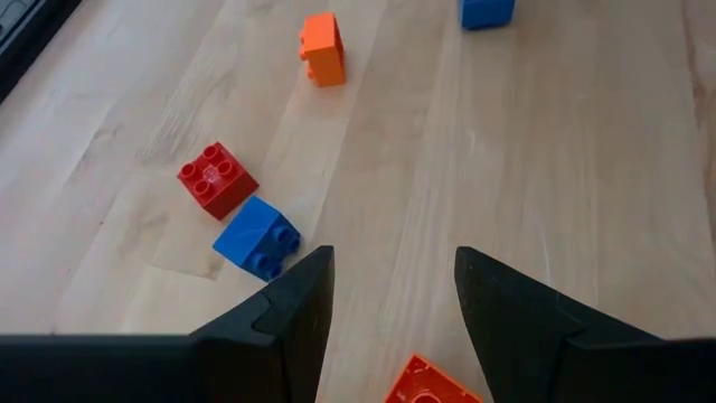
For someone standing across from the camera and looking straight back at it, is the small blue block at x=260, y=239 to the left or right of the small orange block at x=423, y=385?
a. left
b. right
b

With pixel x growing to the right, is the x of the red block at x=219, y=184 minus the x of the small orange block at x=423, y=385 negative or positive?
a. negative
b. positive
a

